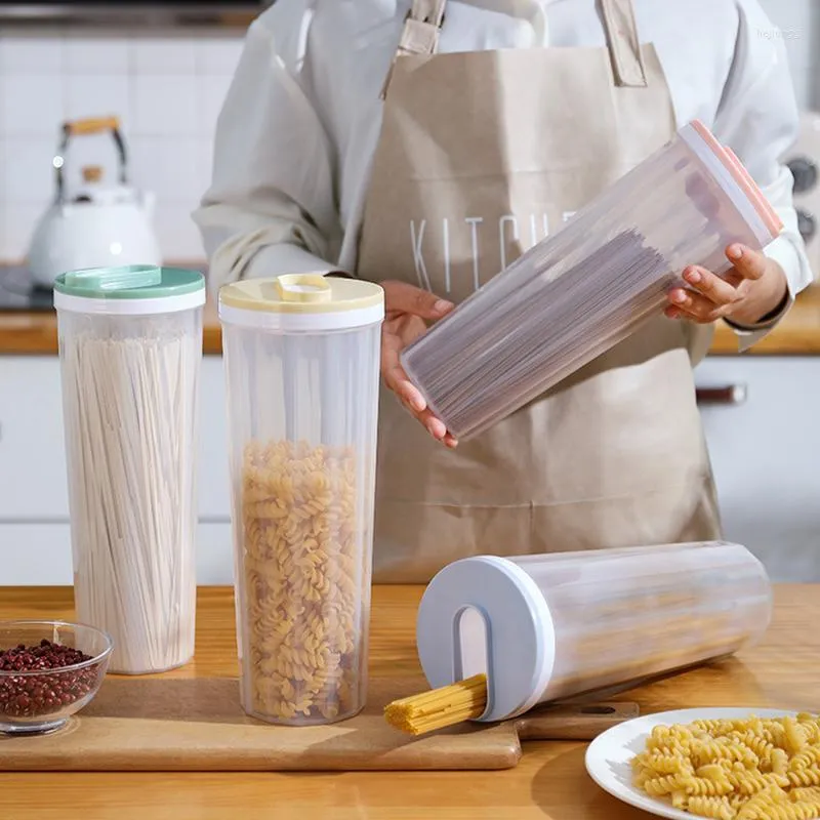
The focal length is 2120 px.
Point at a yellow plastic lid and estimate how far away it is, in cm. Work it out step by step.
Location: (301, 302)
Endpoints: (219, 302), (383, 302)
Span in the image = 383 − 219 = 164 px
Actual span ≈ 10.7 cm
Depth = focal length × actual span ÷ span in the image = 2120 × 10.7 ÷ 164 = 138.3 cm
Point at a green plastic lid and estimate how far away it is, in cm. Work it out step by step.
Location: (129, 282)
Endpoints: (54, 284), (204, 281)
Span in the image = √((204 − 54)² + (284 − 281)²) = 150 px
Actual span ≈ 10.3 cm
Depth = focal length × actual span ÷ span in the image = 2120 × 10.3 ÷ 150 = 145.6 cm
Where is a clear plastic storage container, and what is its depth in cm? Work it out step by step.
Location: (302, 490)
Endpoints: (302, 275), (302, 724)
Span in the image = 724 − 275 = 449 px
Actual span ≈ 29.6 cm
Depth = focal length × actual span ÷ span in the image = 2120 × 29.6 ÷ 449 = 139.8 cm
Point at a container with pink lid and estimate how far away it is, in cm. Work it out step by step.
Location: (589, 281)
Endpoints: (429, 401), (743, 167)
Span in the image = √((743 − 429)² + (401 − 167)²) = 392 px
Actual span ≈ 29.0 cm
Depth = focal length × actual span ÷ span in the image = 2120 × 29.0 ÷ 392 = 156.8 cm
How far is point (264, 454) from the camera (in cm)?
139.6
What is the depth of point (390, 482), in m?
1.91
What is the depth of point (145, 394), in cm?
145.9
